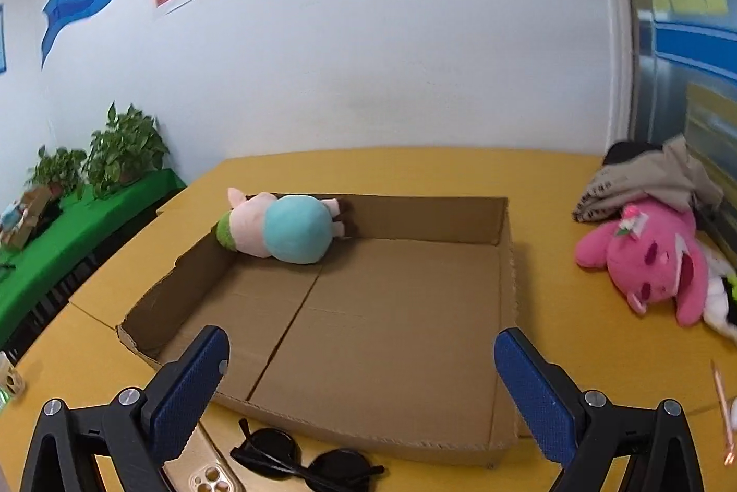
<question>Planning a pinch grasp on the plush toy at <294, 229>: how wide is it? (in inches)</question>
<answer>Somewhere near 3.7in.</answer>
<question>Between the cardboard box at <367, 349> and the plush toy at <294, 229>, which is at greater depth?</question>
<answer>The plush toy, I'd say.</answer>
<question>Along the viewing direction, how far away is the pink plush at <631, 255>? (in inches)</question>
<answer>Roughly 11.9in.</answer>
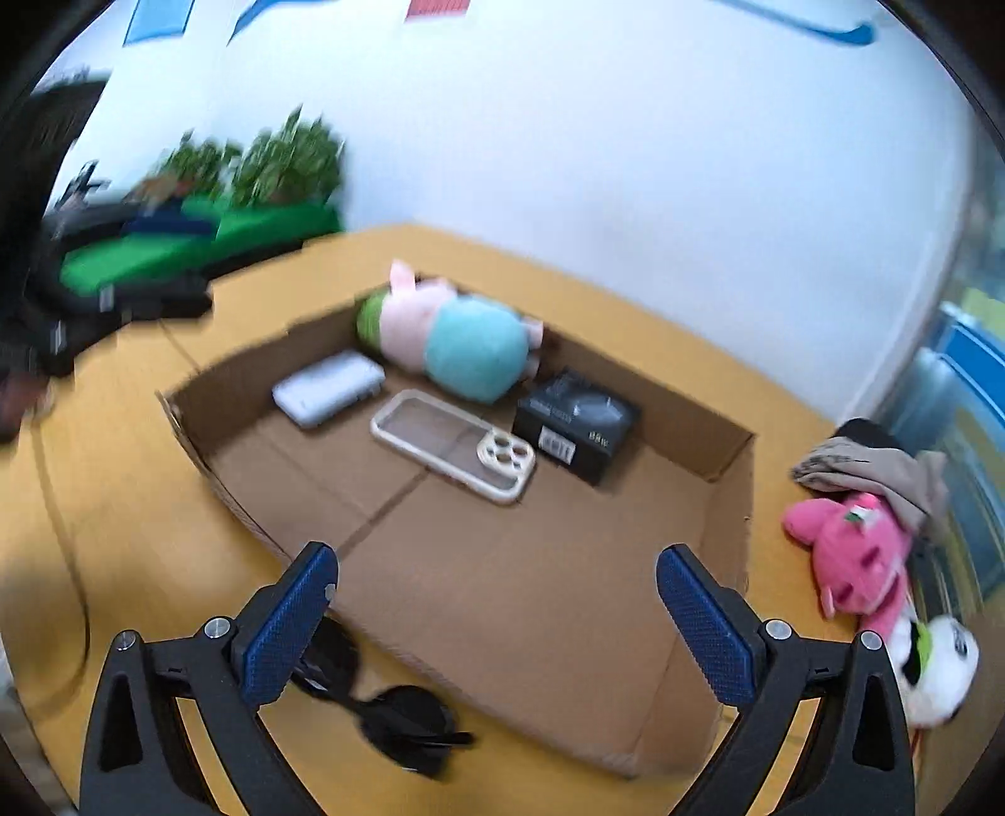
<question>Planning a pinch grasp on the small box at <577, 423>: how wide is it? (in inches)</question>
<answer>Somewhere near 3.8in.</answer>
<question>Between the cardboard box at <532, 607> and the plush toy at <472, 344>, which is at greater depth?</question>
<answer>The plush toy, I'd say.</answer>
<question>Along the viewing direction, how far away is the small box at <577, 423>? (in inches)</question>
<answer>Roughly 13.6in.</answer>
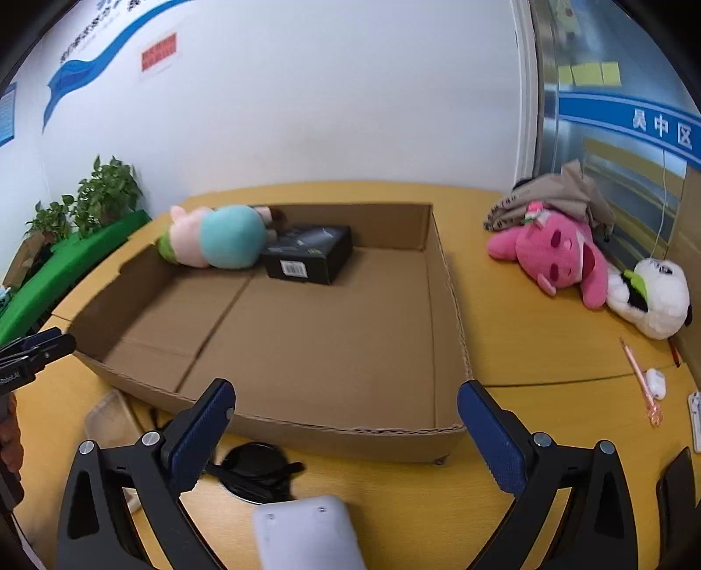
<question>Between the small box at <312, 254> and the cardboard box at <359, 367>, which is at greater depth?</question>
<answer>The small box, I'd say.</answer>
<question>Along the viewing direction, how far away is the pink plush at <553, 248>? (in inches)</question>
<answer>Roughly 11.1in.</answer>
